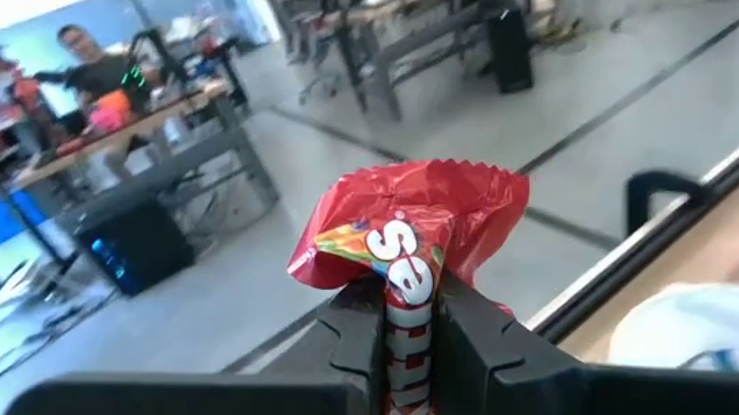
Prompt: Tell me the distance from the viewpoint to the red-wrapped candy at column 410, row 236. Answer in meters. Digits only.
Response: 0.09

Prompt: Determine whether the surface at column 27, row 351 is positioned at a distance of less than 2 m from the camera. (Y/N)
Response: N

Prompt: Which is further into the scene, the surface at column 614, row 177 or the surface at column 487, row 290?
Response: surface at column 614, row 177

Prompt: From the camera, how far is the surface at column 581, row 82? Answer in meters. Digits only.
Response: 3.06

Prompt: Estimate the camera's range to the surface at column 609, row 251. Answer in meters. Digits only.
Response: 1.71

